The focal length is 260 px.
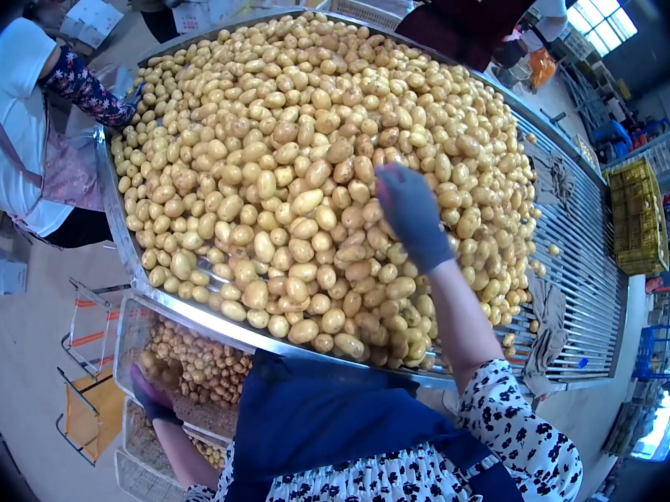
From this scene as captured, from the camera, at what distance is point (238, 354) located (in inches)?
33.73

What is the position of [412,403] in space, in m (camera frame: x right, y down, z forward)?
(0.094, 0.185, 0.263)

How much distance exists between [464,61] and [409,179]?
0.71 metres

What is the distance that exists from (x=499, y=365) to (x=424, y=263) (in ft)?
0.59

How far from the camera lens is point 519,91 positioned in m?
2.02

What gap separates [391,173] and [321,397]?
311mm

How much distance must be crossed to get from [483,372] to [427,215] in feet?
0.74

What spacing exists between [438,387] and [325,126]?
58.8 centimetres

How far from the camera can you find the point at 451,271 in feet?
1.02

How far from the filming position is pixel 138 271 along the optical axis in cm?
42.9

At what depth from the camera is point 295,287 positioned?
1.437 feet

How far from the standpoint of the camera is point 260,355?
472 millimetres

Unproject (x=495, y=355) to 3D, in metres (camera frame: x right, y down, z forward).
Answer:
(0.219, 0.144, 0.283)

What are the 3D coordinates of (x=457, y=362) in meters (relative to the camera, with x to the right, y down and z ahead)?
(0.175, 0.161, 0.314)

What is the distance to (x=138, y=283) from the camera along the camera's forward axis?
424mm

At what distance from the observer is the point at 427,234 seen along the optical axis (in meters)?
0.32

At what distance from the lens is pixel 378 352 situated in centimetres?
49.3
